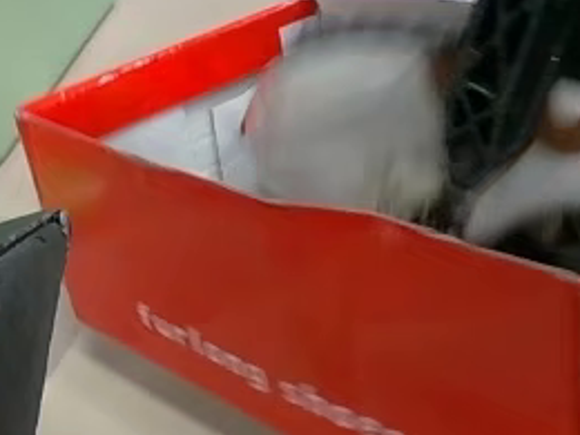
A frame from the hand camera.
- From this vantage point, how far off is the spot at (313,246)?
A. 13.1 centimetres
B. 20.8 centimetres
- B.
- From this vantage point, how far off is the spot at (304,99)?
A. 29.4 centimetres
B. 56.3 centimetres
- A.
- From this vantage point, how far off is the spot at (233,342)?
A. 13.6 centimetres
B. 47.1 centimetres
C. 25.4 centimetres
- C.
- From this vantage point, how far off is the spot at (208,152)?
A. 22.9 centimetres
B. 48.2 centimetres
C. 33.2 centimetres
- C.
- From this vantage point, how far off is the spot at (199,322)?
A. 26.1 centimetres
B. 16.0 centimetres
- A.
